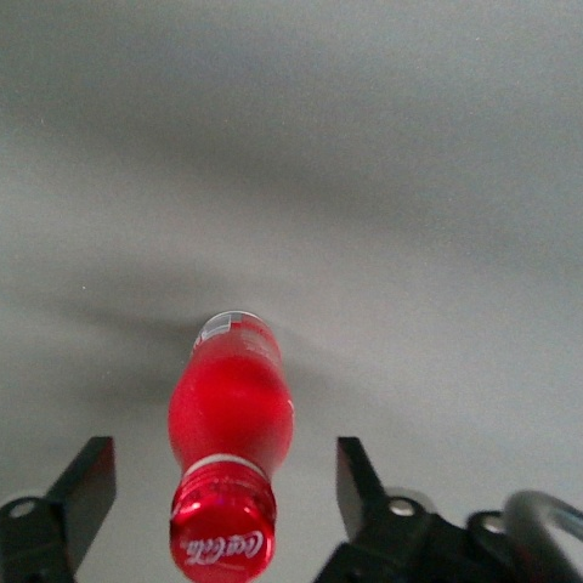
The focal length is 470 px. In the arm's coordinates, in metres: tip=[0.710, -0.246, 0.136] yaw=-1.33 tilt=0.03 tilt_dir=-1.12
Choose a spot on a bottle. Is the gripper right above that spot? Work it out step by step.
Bottle: at (231, 415)
Going straight down, the gripper lands at: (219, 452)
Offset right in the image ≈ 0.005 m
Offset up in the image ≈ 0.013 m
Image right, in the arm's axes = (cos(yaw), sin(yaw)) = (cos(-1.33), sin(-1.33)) = (0.238, -0.971)
Image up, in the arm's axes = (-sin(yaw), cos(yaw)) = (0.971, 0.238)
Move = offset right × image right + offset up × image up = 0.005 × (0.238, -0.971) + 0.013 × (0.971, 0.238) = (0.014, -0.002) m
Target = tip + move = (0.710, -0.246) + (0.014, -0.002) = (0.724, -0.248) m
Length of the move = √(0.014² + (-0.002)²) = 0.014 m
Lined up (within 0.02 m)? 0.014 < 0.02, so yes
